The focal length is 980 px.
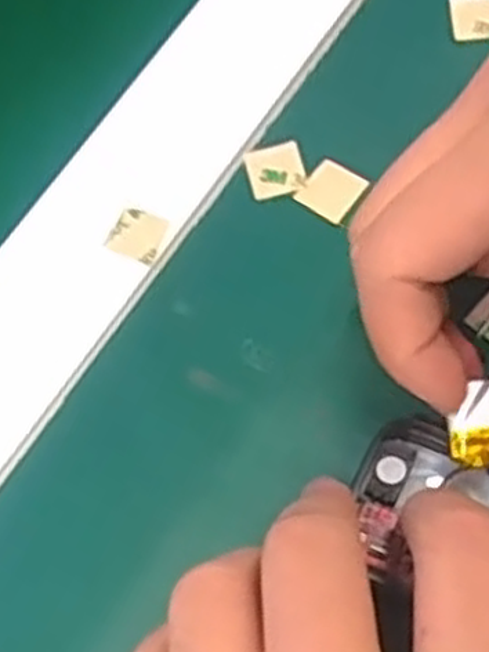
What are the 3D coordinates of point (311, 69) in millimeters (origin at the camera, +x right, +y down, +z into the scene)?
(20, -73, 290)

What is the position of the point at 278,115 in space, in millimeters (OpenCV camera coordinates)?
(10, -59, 286)

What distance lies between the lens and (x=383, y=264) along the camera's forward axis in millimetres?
203

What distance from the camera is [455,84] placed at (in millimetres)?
286

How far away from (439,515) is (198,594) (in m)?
0.048

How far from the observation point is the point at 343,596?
0.558 feet

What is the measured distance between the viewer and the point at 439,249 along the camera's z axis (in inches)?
7.81

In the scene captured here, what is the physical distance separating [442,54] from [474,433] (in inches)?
4.78

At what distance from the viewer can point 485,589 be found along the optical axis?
16.8 centimetres

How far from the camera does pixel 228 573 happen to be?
0.186 m

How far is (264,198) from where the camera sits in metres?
0.275

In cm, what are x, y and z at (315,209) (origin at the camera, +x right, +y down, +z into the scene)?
(2.0, -3.2, 27.2)

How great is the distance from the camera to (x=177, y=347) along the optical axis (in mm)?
259

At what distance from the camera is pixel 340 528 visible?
7.09 inches

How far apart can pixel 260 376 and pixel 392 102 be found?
0.292 feet

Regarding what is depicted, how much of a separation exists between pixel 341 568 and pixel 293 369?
0.088 metres

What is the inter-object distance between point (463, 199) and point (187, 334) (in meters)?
0.092
